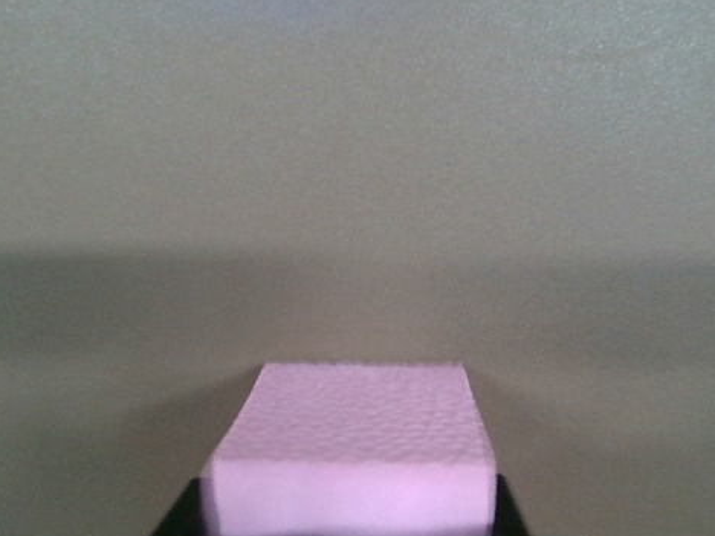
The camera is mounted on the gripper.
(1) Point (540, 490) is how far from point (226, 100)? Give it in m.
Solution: 0.149 m
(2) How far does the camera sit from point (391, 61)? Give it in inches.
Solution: 6.2 in
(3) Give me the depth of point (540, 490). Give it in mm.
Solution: 180 mm
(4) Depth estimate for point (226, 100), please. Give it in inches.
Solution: 6.4 in
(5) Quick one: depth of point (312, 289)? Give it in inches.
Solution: 6.8 in
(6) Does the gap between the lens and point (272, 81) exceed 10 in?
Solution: No
